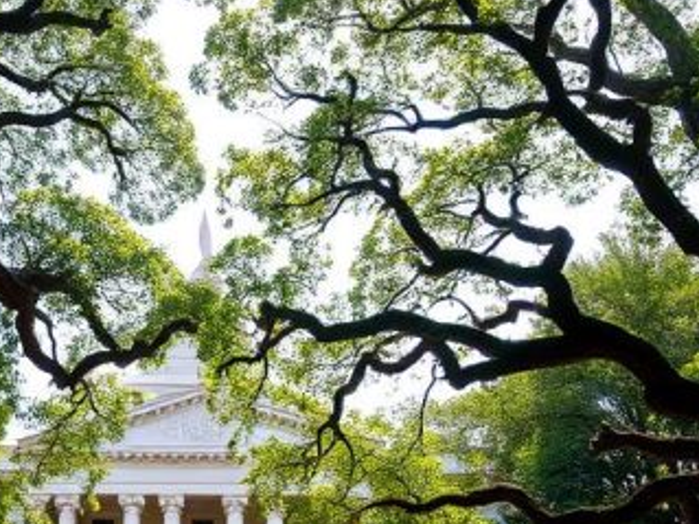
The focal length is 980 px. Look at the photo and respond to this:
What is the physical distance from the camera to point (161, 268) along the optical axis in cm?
1330

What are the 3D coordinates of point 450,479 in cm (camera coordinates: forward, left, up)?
(1684, -156, -366)

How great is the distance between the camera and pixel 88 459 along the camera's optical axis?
1474 centimetres

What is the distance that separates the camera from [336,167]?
540 inches

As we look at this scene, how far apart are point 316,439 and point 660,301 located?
1965 centimetres

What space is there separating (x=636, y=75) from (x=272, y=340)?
6045 millimetres

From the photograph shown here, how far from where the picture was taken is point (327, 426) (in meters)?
14.5

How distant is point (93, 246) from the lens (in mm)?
13063

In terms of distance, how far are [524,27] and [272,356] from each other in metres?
5.66

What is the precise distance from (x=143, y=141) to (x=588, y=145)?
592 cm

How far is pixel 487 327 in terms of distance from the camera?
46.6 feet

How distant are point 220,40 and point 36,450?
22.7ft

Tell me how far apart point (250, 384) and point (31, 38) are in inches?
230

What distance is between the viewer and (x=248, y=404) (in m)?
14.9

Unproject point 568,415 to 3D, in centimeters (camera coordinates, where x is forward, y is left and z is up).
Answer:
(3262, -663, -494)

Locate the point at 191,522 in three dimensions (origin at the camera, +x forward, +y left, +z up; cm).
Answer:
(3857, 650, -1053)

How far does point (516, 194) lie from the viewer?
14052mm

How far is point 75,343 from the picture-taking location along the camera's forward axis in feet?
44.6
